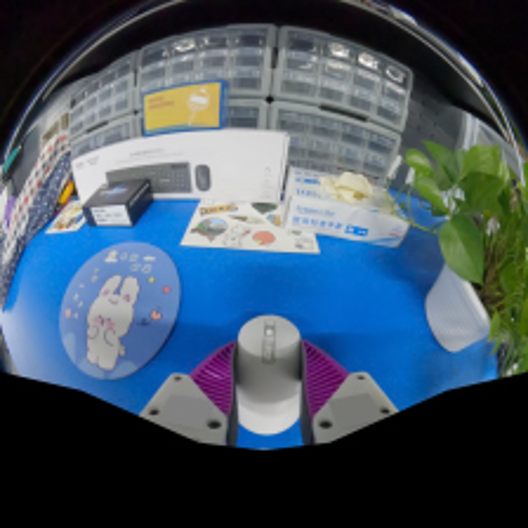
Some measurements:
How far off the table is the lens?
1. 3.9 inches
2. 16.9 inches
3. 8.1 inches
3.
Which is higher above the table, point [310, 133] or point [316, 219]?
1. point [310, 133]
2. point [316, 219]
1.
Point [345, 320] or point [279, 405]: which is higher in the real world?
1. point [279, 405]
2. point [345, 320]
1.
